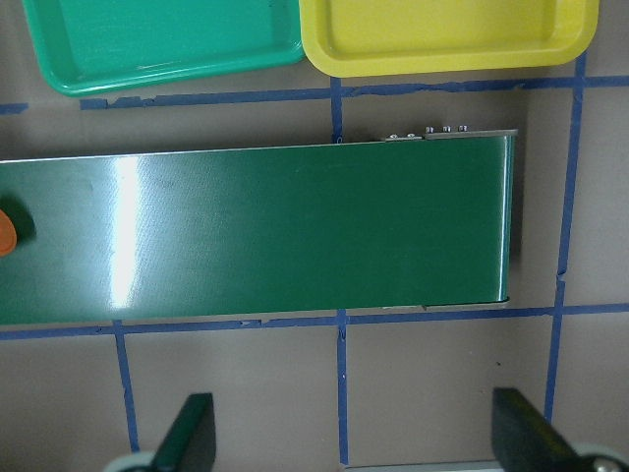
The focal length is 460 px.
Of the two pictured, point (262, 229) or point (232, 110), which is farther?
point (232, 110)

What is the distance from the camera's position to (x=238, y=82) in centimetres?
44.0

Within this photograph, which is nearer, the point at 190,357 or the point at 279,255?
the point at 279,255

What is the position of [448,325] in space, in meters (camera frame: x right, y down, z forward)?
(0.147, 0.100, 0.508)

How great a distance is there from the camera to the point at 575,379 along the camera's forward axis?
0.528m

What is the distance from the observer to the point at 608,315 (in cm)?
50.7

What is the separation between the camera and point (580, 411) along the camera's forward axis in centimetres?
53.9

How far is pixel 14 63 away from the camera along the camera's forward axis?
0.434 meters

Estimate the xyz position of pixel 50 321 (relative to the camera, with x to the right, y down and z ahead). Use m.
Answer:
(-0.249, 0.080, 0.427)

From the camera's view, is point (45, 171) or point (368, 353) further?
point (368, 353)

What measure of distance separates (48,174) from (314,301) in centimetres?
25.8

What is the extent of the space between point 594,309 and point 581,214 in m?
0.111

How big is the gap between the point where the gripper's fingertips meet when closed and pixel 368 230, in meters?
0.257

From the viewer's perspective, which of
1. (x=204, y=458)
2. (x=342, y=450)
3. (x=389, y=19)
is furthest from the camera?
(x=342, y=450)

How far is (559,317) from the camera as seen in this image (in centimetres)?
50.7

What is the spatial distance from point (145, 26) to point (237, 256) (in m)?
0.231

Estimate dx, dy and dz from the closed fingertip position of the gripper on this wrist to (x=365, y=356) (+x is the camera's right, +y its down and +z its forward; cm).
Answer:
(4.3, 7.8, 35.7)

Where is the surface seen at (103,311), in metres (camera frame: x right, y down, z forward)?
(-0.198, 0.070, 0.425)

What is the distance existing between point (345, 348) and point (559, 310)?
9.48 inches

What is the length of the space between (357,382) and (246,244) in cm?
22.6

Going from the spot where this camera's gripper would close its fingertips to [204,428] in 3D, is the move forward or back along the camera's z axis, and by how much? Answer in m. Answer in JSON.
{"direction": "back", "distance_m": 0.027}

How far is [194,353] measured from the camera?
1.684 feet

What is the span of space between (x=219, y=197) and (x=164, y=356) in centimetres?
22.2

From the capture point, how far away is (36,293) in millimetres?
420

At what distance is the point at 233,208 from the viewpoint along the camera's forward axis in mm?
402

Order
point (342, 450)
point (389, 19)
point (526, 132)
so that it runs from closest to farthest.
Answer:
point (389, 19), point (526, 132), point (342, 450)

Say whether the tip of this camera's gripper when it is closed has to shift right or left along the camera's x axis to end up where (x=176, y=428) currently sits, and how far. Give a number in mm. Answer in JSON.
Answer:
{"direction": "left", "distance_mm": 49}
